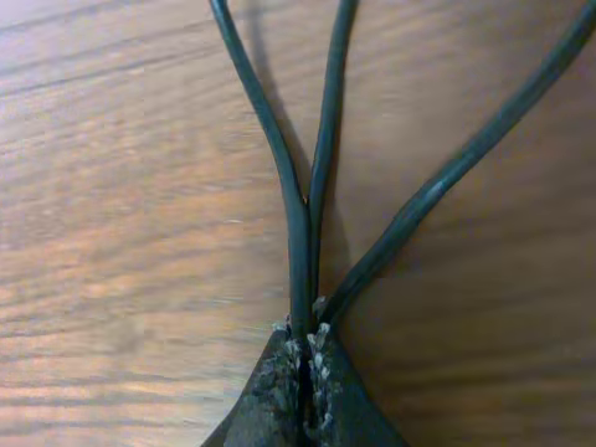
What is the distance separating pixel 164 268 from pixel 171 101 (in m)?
0.055

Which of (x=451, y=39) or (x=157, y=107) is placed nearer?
(x=451, y=39)

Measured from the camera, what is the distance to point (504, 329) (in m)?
0.090

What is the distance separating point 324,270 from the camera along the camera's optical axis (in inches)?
4.14

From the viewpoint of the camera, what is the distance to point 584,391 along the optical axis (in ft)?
0.274

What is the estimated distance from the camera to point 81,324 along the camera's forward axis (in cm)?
12.4

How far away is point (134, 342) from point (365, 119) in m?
0.092

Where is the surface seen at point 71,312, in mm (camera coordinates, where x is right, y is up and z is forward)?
(-71, -28, 126)

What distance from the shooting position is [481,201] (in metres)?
0.097

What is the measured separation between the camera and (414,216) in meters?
0.100

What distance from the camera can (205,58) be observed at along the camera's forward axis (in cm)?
13.1

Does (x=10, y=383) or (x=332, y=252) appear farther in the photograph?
(x=10, y=383)

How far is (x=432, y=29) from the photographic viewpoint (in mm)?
110

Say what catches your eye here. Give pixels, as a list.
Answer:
- cables (262,118)

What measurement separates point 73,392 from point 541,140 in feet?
0.479

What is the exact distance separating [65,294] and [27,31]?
111 millimetres

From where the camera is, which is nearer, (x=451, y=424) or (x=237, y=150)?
(x=451, y=424)

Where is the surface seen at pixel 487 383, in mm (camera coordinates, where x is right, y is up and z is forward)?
(42, -35, 89)
